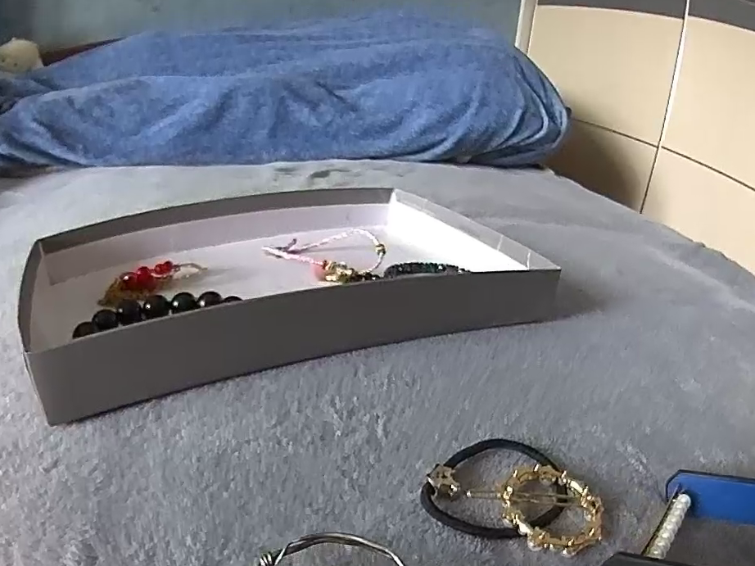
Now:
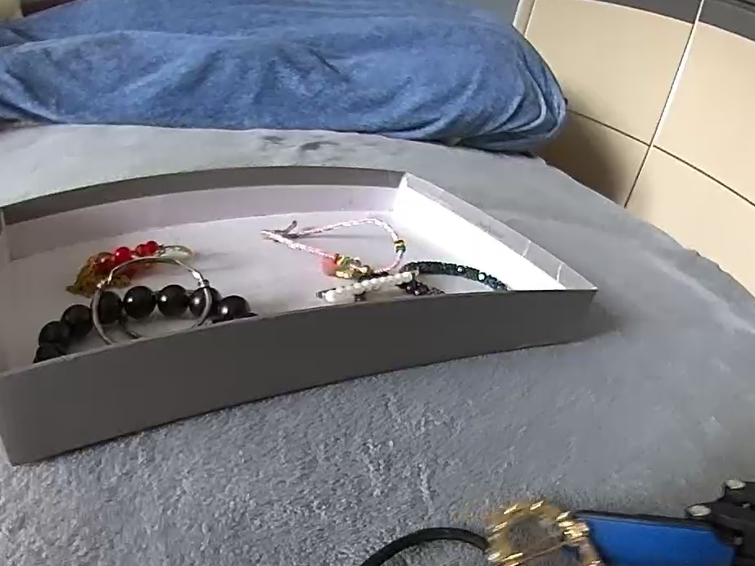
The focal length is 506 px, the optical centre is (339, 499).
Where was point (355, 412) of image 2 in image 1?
[328, 378]
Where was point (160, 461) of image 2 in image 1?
[166, 418]
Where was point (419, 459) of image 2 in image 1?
[379, 409]
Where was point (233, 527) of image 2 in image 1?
[217, 458]
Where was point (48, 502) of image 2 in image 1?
[77, 449]
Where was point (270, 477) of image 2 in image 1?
[251, 424]
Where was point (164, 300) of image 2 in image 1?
[176, 304]
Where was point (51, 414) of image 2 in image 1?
[80, 382]
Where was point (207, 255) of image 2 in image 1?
[217, 271]
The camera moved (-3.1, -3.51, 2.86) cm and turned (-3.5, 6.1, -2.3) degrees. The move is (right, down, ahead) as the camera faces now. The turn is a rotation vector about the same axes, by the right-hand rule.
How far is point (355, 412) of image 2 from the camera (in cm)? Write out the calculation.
Same point in image 1: (328, 378)
Lens distortion: small
With the camera's turn undone = (328, 378) rotated by (3.5, -6.1, 2.3) degrees = (279, 342)
Disparity in x = 279 − 355 = -76 px
Pixels from centre = 279 − 339 = -60 px
Depth = (focal length × move right − pixels from centre × move ahead) / disparity = (506 × (-3.1) − (-60) × 2.86) / (-76) = (-1568.6 − (-171.6)) / (-76) = -1397 / (-76) = 18.4 cm
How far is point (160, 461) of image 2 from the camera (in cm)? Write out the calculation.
Same point in image 1: (166, 418)
Lens distortion: too large to triangulate
Depth by eye ≈ 15.1 cm
